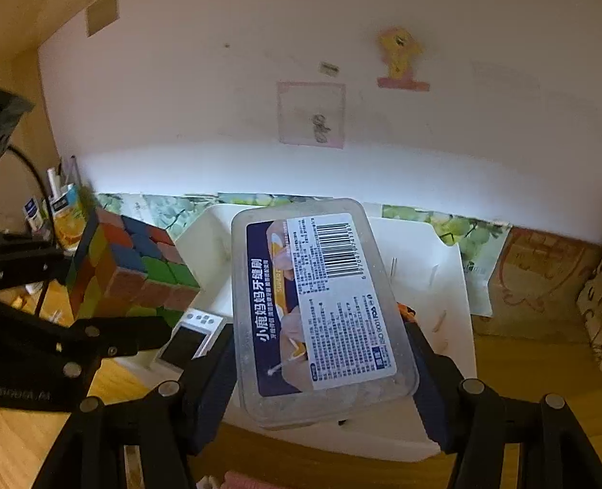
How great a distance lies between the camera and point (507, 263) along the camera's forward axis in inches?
11.96

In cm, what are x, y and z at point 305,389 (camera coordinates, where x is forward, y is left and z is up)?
(8.4, -0.1, -4.5)

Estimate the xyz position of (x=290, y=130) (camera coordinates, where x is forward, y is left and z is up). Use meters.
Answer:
(0.301, 0.012, 0.121)

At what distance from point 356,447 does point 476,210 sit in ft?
0.864

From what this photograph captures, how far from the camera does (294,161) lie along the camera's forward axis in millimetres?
321

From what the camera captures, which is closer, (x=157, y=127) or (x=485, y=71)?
(x=485, y=71)

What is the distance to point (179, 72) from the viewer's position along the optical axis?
0.958 feet

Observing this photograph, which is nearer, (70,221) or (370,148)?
(370,148)

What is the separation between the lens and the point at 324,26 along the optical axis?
22.5 cm

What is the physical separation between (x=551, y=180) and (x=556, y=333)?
18.9 cm

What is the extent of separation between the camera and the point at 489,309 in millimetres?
301

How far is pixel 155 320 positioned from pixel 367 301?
4.83 inches

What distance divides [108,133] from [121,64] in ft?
0.388

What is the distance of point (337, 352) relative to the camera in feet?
0.301

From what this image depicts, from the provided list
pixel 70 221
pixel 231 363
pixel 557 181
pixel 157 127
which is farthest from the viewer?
pixel 70 221

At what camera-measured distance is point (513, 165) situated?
240 millimetres

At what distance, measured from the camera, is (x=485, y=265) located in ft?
1.035

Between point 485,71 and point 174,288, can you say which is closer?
point 174,288

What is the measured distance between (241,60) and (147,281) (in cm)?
25.0

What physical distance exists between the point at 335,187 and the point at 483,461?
303mm

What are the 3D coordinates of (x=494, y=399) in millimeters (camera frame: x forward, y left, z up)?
(61, -53, -43)

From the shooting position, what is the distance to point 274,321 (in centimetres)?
9.9

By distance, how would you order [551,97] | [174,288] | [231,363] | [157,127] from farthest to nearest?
1. [157,127]
2. [551,97]
3. [174,288]
4. [231,363]
